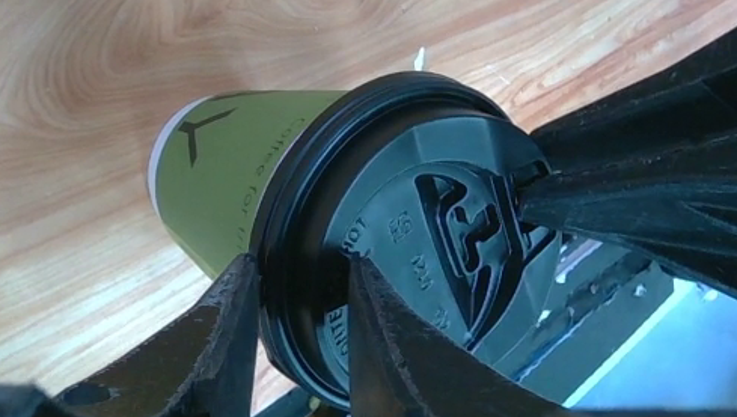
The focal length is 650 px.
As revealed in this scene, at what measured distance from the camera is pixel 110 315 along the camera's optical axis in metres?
0.237

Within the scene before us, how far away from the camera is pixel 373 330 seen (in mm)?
100

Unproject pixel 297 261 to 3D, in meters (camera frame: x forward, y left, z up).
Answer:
(0.141, 0.016, -0.011)

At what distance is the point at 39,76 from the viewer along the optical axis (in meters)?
0.201

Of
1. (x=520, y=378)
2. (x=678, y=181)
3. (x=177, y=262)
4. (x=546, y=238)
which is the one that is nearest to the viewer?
(x=678, y=181)

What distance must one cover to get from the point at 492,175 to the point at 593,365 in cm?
36.3

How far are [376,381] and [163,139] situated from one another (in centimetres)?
16.0

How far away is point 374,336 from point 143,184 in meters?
0.162

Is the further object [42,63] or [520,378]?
[520,378]

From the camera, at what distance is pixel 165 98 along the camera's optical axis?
0.230 meters

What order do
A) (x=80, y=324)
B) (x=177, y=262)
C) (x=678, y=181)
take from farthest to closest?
(x=177, y=262), (x=80, y=324), (x=678, y=181)

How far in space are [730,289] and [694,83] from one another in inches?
2.14

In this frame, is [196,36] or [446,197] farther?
[196,36]

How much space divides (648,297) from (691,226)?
38.5 centimetres

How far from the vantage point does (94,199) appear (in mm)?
222

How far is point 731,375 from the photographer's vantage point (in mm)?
674

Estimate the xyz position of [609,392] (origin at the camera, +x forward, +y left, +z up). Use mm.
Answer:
(512, -180, -138)

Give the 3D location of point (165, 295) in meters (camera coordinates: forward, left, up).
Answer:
(0.250, 0.080, -0.034)

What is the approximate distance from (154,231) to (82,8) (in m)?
0.084

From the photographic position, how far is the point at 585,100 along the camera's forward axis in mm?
404

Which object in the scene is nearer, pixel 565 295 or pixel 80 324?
pixel 80 324

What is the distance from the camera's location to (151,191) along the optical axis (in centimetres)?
22.6

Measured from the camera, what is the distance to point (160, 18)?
222 millimetres
